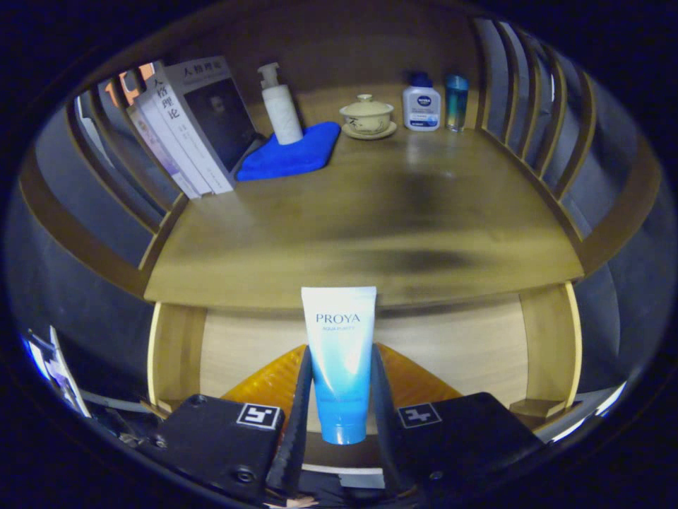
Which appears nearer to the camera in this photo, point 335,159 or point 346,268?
point 346,268

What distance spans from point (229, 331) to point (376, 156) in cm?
36.3

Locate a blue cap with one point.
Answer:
(419,79)

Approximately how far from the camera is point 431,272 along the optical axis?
0.176 m

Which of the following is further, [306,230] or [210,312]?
[210,312]

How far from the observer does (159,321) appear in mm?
217

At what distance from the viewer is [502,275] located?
159 millimetres

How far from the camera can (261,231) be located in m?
0.237

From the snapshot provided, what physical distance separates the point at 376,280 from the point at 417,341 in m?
0.139

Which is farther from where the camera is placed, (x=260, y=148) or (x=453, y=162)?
(x=260, y=148)

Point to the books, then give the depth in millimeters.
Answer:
[186,126], 188 millimeters

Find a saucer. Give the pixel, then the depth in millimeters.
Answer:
(377, 136), 303 millimeters

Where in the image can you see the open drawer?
(472,346)

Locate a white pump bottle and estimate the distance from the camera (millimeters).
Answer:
(281, 106), 274 millimeters

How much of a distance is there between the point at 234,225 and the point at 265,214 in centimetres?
4.3

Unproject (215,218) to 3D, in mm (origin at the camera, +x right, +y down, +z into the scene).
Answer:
(-167, -57, 271)

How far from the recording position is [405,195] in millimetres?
234

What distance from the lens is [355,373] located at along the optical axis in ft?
0.400

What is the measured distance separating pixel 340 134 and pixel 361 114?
0.298ft

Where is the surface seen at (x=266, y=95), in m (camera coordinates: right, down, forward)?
(-0.115, -0.285, 0.252)

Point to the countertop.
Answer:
(366,218)

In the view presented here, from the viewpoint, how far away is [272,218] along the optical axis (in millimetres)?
246

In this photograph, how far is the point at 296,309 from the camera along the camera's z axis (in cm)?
17.9
